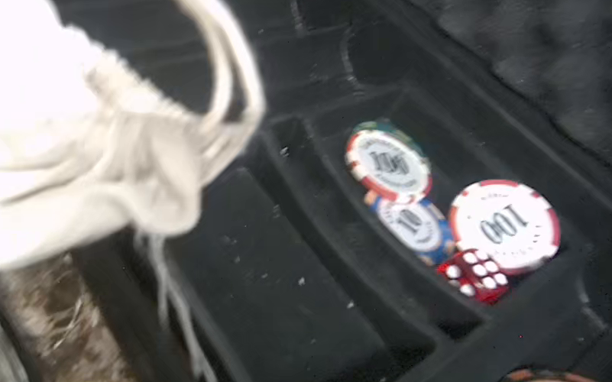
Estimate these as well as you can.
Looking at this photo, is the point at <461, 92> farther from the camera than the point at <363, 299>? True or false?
true
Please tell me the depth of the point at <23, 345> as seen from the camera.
Maybe 13.9 centimetres.
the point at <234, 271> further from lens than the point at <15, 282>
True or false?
true
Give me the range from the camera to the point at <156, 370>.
The depth is 13.5 centimetres.
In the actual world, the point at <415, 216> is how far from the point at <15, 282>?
Best guess: 16.7 centimetres.
